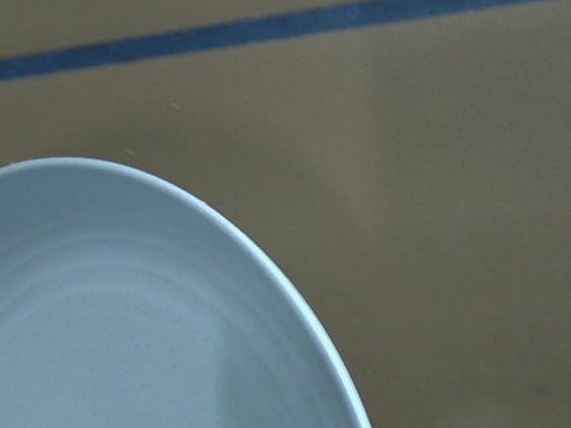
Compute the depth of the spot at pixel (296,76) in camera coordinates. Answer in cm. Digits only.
24.6
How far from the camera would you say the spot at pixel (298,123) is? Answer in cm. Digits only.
24.3
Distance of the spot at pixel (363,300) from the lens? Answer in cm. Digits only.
22.5
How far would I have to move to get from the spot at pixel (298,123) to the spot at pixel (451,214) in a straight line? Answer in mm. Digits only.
68
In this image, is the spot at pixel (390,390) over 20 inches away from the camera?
Nope.
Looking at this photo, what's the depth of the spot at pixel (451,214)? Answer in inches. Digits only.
8.7
